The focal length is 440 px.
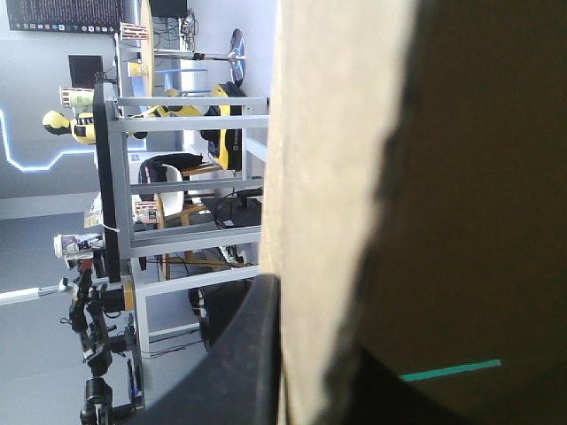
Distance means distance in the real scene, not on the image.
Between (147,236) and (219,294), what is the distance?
531 millimetres

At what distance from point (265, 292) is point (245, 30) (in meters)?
3.550

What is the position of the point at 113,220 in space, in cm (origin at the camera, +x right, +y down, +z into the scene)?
(-73.0, 13.3, 193.5)

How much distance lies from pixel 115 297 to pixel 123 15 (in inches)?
179.05

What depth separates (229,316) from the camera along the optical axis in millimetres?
2481

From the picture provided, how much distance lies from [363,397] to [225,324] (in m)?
2.542

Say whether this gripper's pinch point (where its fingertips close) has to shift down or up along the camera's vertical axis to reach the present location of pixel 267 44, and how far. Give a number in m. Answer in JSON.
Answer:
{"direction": "up", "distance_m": 1.040}

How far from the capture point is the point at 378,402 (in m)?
0.063

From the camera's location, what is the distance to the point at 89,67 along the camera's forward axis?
5.671 metres

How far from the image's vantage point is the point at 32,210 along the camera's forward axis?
612.9cm

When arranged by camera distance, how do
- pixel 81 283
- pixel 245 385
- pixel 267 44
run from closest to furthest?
pixel 245 385
pixel 81 283
pixel 267 44

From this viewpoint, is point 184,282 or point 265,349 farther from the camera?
point 184,282

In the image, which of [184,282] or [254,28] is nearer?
[184,282]

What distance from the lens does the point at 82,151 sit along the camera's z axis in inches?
239.89

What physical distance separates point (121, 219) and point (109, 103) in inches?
19.99

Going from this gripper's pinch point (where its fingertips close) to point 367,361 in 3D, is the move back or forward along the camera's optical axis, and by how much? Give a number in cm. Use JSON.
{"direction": "back", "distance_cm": 4.5}

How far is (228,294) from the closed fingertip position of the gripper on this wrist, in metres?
2.429

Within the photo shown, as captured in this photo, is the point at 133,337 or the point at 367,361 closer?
the point at 367,361

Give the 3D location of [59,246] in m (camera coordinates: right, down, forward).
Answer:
(-0.954, 0.243, 1.916)

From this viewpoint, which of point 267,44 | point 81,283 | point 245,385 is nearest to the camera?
point 245,385

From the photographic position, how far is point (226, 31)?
386.4cm

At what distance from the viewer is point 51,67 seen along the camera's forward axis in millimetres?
5581

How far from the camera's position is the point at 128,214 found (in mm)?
2003

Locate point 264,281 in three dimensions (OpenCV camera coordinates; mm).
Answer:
(-4, 23, 110)

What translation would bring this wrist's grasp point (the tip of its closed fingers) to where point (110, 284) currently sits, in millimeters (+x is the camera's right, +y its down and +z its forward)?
(-831, 429, 2037)

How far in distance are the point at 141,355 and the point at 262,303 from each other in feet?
7.945

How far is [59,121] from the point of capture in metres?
3.471
